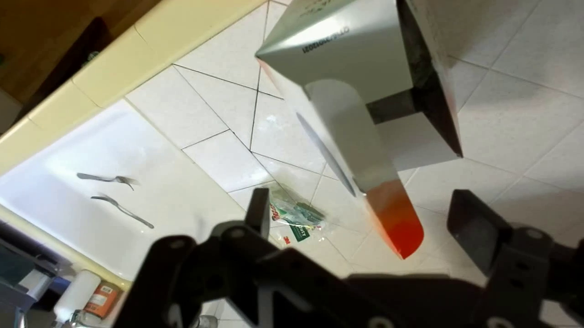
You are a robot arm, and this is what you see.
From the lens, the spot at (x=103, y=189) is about 1007 millimeters away.
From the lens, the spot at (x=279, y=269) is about 90 millimeters away.
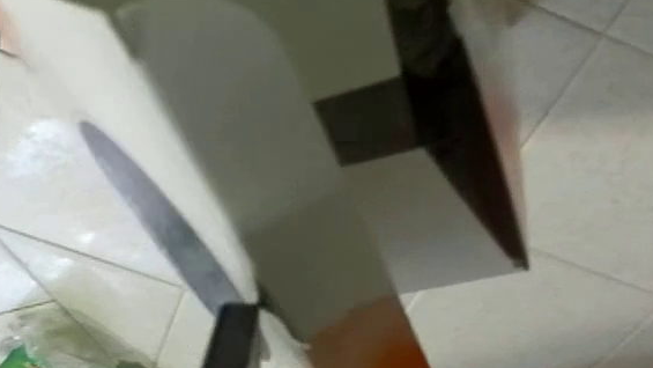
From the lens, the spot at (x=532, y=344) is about 440 millimeters away.
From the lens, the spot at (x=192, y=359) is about 481 millimeters away.
